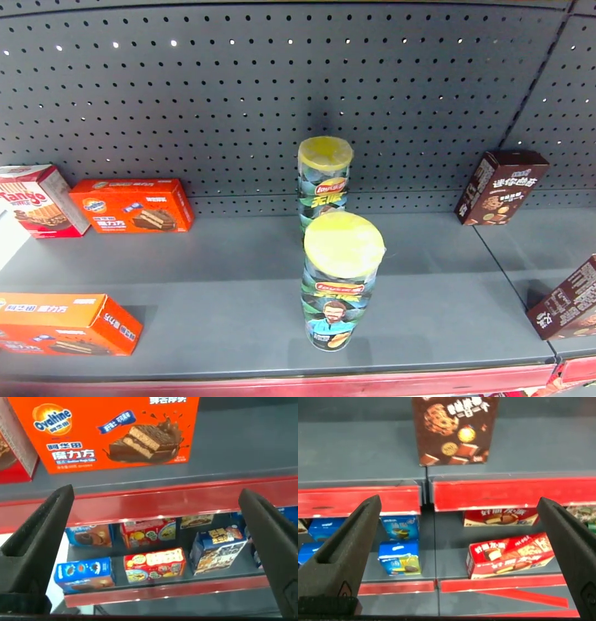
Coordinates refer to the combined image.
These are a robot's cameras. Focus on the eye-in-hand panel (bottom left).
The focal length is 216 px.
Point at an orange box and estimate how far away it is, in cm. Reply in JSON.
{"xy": [104, 429], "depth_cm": 21.6}
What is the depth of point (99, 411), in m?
0.200
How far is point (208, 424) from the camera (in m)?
0.313
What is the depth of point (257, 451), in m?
0.272
